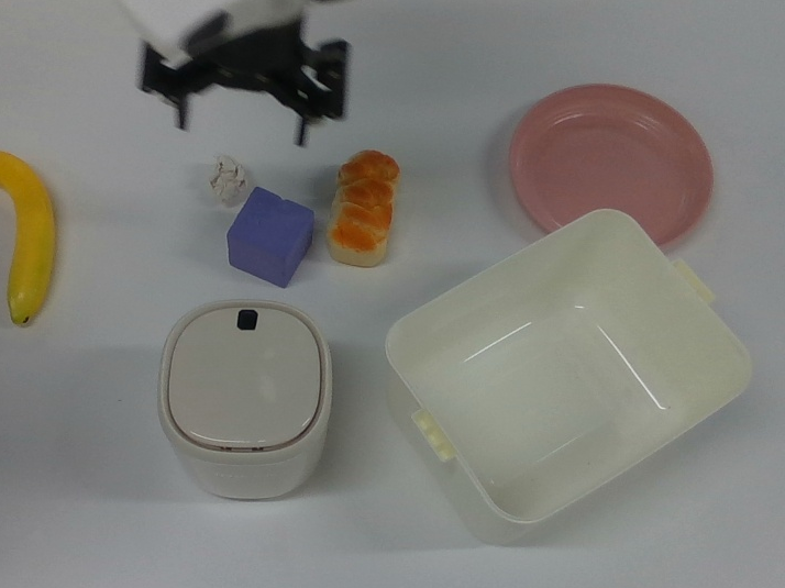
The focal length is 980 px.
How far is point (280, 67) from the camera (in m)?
0.675
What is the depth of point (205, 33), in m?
0.572
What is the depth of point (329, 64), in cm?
67.0
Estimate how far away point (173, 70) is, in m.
0.717
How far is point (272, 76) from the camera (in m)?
0.679
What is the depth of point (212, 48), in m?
0.631
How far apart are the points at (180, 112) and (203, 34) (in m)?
0.169
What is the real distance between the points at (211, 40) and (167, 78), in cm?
9.7
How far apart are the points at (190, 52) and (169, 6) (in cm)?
11.6
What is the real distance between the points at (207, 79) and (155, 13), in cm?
13.3
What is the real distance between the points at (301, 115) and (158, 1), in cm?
18.7
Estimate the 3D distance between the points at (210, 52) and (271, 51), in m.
0.040
